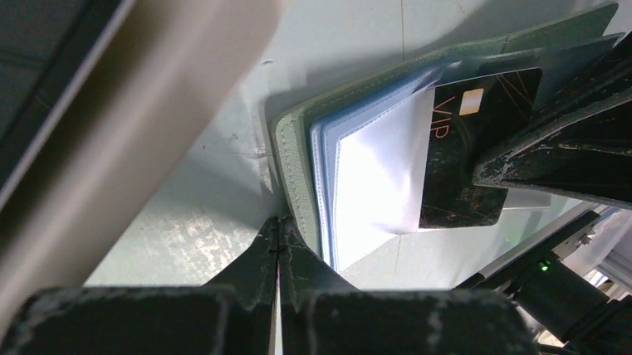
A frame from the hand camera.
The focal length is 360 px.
- Ignoring left-right and up-down, how far ahead of the fingers along the tool axis is the black VIP credit card near (483, 103)? Measure in centimetres. Just the number.
= 3.4
- can u tell if the black VIP credit card near (483, 103) is left or right of gripper
= right
